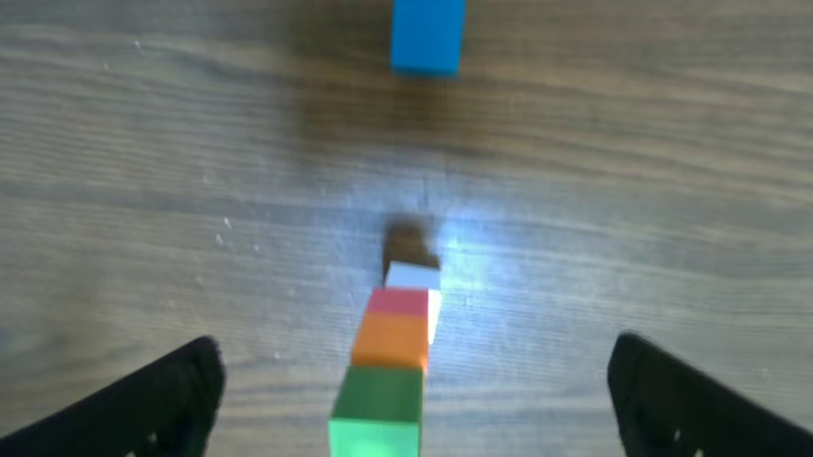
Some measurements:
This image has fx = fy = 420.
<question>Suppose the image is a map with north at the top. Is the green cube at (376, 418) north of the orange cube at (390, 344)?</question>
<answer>No</answer>
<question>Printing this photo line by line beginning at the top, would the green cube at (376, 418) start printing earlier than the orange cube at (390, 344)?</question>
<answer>No</answer>
